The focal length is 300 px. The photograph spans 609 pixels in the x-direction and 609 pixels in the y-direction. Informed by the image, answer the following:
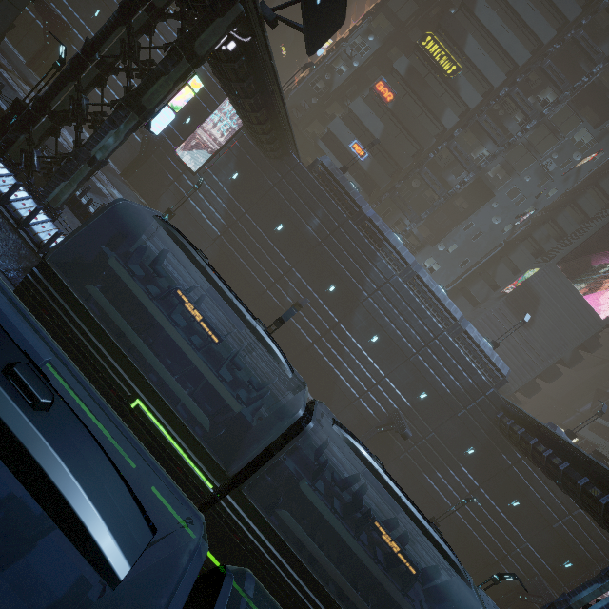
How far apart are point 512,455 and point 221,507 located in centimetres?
2604

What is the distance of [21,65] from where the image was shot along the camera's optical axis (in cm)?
2456

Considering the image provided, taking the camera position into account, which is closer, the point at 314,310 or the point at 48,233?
the point at 48,233

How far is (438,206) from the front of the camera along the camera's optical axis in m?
37.1

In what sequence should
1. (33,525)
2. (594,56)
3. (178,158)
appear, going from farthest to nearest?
(594,56) → (178,158) → (33,525)

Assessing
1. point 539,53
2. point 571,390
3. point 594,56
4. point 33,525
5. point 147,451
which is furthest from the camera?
point 571,390

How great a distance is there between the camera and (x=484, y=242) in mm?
35531

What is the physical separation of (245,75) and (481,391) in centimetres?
2691

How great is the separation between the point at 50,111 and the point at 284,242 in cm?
1586

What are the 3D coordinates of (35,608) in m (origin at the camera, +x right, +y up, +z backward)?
(-2.92, -3.30, -3.31)

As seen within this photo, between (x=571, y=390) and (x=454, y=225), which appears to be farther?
(x=571, y=390)

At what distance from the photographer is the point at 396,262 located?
2486 centimetres

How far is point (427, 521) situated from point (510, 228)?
36213mm

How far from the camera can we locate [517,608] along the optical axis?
25.9m

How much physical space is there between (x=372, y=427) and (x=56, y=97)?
91.2ft

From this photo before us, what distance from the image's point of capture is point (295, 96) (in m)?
34.8

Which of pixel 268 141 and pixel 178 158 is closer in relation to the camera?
pixel 268 141

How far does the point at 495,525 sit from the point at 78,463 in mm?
33511

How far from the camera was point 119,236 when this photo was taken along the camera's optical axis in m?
9.82

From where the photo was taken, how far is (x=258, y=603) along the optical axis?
29.1ft

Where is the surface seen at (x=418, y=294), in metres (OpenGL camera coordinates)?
(9.31, 0.82, -24.94)

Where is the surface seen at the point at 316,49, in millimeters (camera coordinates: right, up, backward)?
(488, 10475, -12484)

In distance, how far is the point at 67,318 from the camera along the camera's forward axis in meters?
8.53
